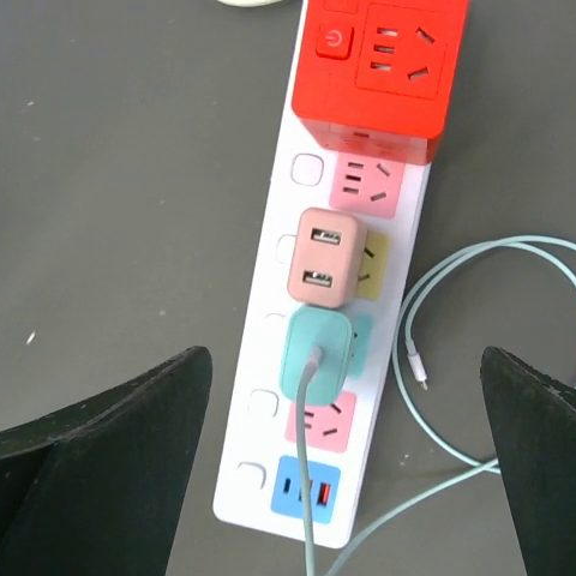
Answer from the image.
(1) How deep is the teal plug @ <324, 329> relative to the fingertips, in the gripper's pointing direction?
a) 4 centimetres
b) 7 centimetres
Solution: a
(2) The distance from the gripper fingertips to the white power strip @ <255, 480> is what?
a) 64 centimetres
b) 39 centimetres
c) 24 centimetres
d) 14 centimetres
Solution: d
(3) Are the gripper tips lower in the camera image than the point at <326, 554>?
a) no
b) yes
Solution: a
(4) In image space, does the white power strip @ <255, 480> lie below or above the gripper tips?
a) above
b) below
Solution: b
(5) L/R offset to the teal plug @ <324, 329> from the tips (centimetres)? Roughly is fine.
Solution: 1 centimetre left
